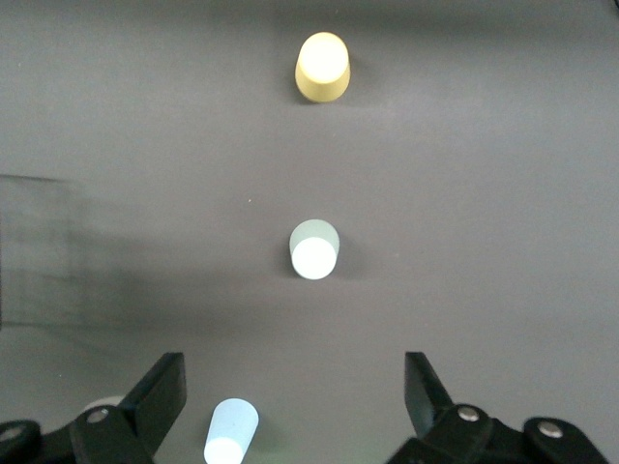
Given 100 cm, is the spot at x=427, y=292 nearer the camera than that?
Answer:
yes
camera to the spot at x=538, y=385 distance pls
Answer:
61 cm, roughly.
Estimate, in the real 3D scene, the distance from the spot at x=422, y=213 to the spot at x=380, y=377.
Answer:
It's about 27 cm.
I'm trying to tell which is farther from the camera, the spot at x=380, y=377 or the spot at x=223, y=76.
Answer:
The spot at x=380, y=377 is farther.
Kindly provide the distance between the spot at x=538, y=385 and the spot at x=427, y=292.
Answer:
It's about 25 cm.
